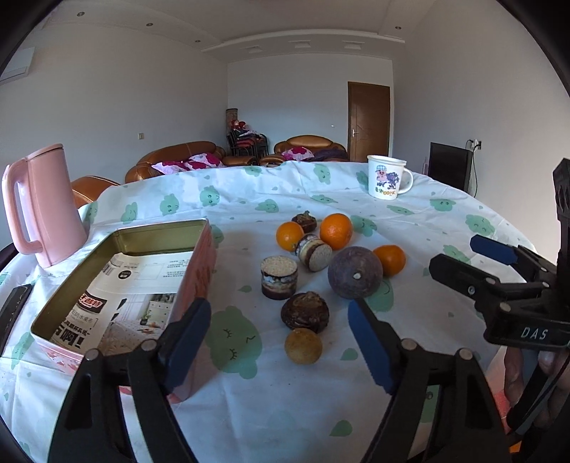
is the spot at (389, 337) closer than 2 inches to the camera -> Nope.
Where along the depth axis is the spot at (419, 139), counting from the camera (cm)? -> Looks like 245.3 centimetres.
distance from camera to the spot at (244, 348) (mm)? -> 148 millimetres, roughly.
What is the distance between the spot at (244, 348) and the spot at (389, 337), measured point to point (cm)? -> Just about 11.1 centimetres.
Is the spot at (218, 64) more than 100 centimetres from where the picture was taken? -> Yep.
